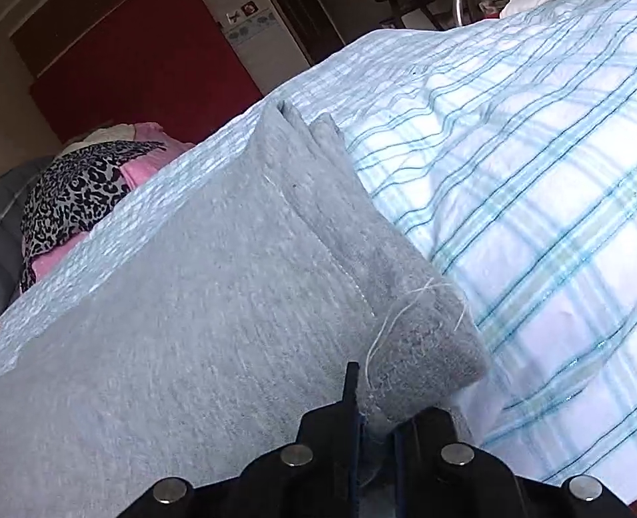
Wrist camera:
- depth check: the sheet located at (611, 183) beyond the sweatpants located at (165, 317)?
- no
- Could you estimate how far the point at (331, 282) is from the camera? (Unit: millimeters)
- 141 mm
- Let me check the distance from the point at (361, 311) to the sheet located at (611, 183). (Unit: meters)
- 0.094 m
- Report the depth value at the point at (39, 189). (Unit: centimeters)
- 149.2 cm
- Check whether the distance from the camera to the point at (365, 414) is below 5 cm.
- no
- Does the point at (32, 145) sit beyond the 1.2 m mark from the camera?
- yes
